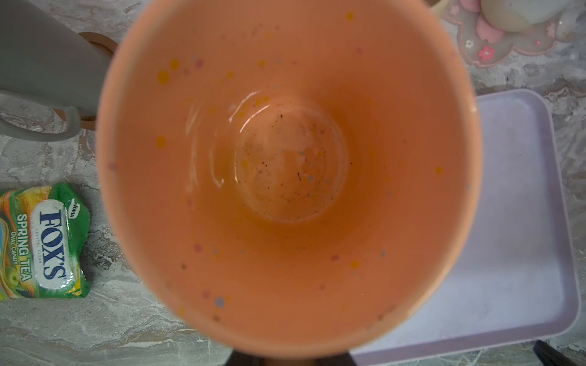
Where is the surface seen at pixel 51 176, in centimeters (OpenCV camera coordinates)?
(-30.8, -0.4, 26.3)

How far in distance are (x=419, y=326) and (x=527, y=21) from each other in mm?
340

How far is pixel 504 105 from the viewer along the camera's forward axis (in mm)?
245

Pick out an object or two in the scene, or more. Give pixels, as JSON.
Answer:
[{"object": "peach-orange mug", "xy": [289, 177]}]

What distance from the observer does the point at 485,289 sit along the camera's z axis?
248 millimetres

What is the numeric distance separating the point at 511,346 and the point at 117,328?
1.613ft

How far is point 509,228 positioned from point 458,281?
0.08 meters

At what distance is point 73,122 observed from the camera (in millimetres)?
218

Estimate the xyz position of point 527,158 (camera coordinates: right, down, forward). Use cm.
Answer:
(28.4, -2.4, 24.5)

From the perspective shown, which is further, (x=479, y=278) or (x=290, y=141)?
(x=479, y=278)

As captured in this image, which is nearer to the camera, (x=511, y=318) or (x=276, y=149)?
(x=276, y=149)

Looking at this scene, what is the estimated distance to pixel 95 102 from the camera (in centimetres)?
23.3

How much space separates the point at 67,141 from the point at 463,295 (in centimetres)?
52.6

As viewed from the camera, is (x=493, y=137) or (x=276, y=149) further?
(x=493, y=137)

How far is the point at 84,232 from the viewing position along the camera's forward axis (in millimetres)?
250

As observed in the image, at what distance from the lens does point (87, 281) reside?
0.792ft

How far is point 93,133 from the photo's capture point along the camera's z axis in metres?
0.26

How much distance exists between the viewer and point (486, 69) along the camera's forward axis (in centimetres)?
24.9
